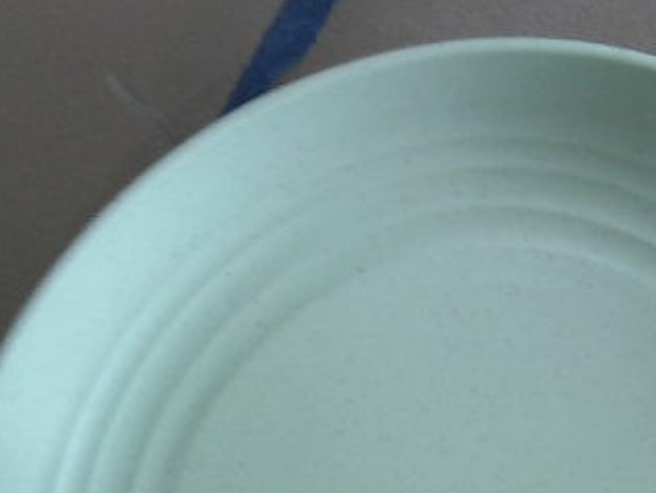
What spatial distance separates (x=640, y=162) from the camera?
208 mm

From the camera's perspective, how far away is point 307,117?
19.3 cm

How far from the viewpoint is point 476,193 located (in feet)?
0.696

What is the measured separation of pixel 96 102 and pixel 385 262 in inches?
2.88

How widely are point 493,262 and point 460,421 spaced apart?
3.7cm

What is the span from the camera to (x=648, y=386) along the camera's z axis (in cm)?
21.4

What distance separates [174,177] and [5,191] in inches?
1.92

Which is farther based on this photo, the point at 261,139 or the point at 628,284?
the point at 628,284

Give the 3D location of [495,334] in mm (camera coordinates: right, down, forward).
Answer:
(38, 20, 214)

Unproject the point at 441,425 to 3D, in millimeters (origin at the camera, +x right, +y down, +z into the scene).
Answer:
(26, 40, 212)

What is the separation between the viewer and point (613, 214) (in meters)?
0.213

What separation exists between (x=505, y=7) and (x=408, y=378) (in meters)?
0.089

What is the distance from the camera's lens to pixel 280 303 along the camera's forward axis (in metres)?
0.209

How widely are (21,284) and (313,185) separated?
6.9 centimetres

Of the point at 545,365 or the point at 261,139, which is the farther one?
the point at 545,365

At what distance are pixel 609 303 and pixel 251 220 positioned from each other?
0.273 feet

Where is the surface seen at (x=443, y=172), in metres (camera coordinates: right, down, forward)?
(0.025, -0.016, 0.210)

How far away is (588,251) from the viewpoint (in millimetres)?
214

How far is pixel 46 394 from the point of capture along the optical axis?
7.62 inches

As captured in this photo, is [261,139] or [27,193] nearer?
[261,139]

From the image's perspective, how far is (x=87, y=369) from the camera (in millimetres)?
198
